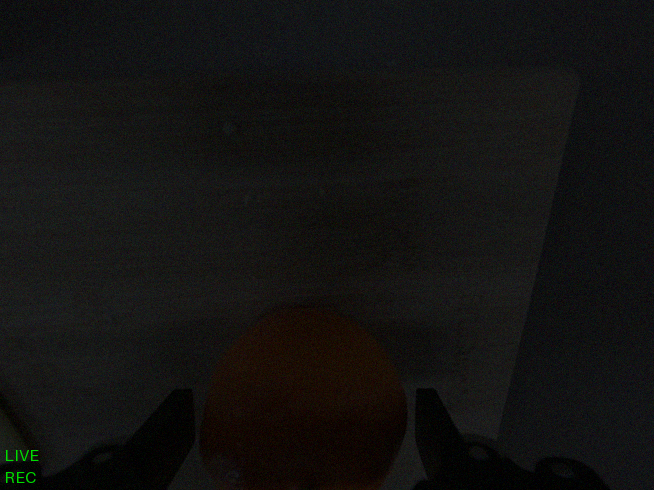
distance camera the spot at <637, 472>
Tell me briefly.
24.5 cm or so.
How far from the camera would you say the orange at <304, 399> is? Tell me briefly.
It's 12.2 cm away.
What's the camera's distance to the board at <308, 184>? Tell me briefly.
Roughly 13.8 cm.
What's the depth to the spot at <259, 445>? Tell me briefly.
Roughly 11.8 cm.
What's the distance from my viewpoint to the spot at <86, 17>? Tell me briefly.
About 12.4 cm from the camera.
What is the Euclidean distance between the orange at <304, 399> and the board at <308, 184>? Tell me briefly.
Approximately 7.1 cm.
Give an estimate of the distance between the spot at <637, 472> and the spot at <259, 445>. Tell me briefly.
Somewhere around 26.0 cm.
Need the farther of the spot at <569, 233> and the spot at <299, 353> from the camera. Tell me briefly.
The spot at <569, 233>, by depth.
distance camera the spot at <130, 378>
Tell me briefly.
The depth is 17.3 cm.
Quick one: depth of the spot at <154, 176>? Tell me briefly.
13.4 cm.
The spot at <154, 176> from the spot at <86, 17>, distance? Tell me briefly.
That's roughly 5.2 cm.
